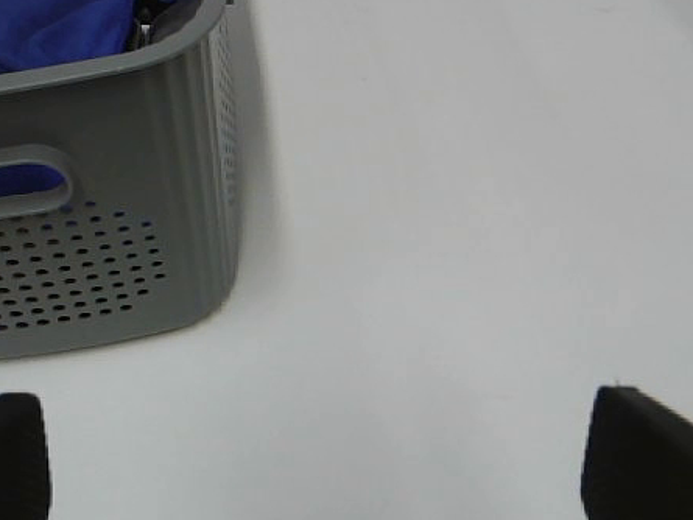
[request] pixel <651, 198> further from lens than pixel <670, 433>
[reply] Yep.
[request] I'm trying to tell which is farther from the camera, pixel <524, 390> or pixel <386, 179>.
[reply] pixel <386, 179>
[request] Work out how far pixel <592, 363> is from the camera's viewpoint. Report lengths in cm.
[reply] 42.2
